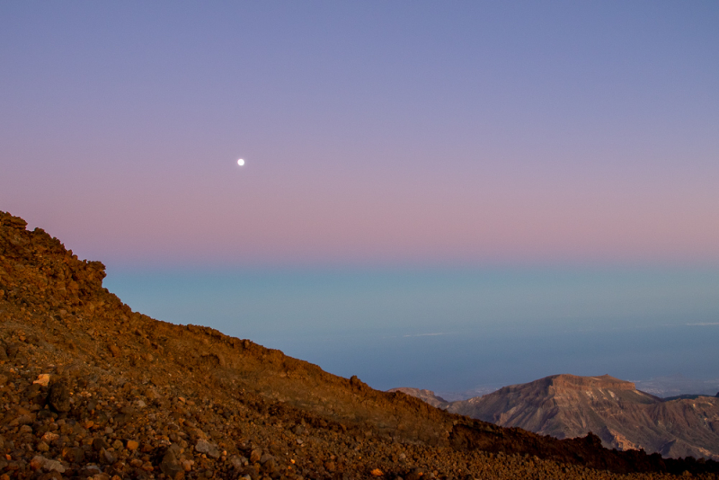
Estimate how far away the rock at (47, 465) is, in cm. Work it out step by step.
Edge pixels: (30, 463), (64, 467)
Actual size ≈ 40.3 cm
Apparent size = sqrt((64 - 30)^2 + (467 - 463)^2) = 34 px
Focal length ≈ 500 px
Distance from the camera = focal length * actual size / apparent size = 500 * 40.3 / 34 = 592.6 cm
